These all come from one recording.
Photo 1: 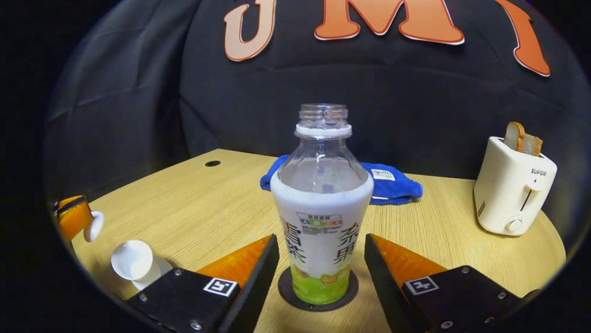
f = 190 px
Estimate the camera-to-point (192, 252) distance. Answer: Depth: 0.217 meters.
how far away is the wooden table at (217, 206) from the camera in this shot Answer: Around 0.338 meters.
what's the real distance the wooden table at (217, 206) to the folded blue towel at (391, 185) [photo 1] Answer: About 0.337 meters apart.
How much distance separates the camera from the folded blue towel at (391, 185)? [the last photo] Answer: Depth: 0.329 meters.
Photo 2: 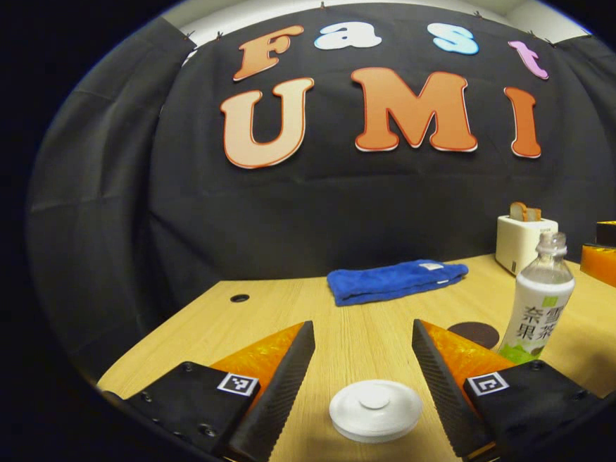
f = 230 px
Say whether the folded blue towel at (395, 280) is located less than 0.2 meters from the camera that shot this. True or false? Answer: False
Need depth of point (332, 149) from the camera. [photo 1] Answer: Point (332, 149) sits about 0.081 meters away.
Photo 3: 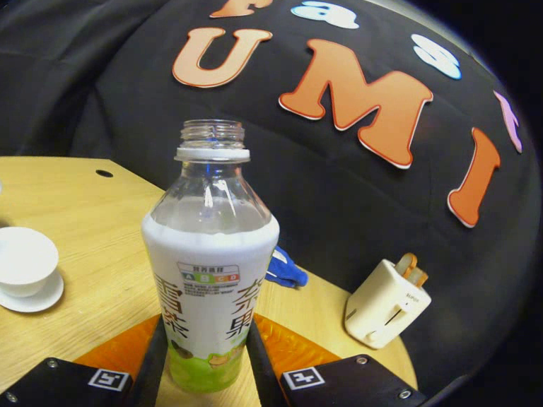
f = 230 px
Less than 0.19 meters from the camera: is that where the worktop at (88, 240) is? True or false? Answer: False
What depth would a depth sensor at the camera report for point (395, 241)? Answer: Its depth is about 0.484 meters.
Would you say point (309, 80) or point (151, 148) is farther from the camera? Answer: Point (151, 148) is the farther one.
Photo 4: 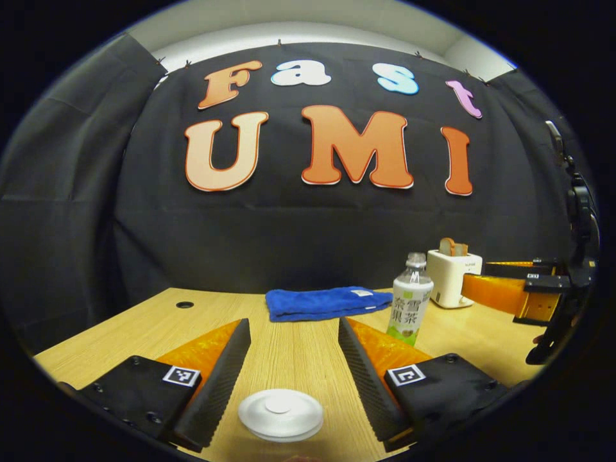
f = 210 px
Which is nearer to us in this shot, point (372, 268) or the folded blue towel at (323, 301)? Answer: That's the folded blue towel at (323, 301).
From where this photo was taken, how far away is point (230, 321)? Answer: Approximately 0.458 meters.
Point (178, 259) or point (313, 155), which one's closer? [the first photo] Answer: Point (313, 155) is closest.
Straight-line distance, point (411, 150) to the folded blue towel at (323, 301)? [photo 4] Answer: Around 0.612 meters, point to point.
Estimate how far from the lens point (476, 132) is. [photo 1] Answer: 0.276 meters, roughly.
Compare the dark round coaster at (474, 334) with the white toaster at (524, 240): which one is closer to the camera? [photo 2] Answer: The dark round coaster is closer.
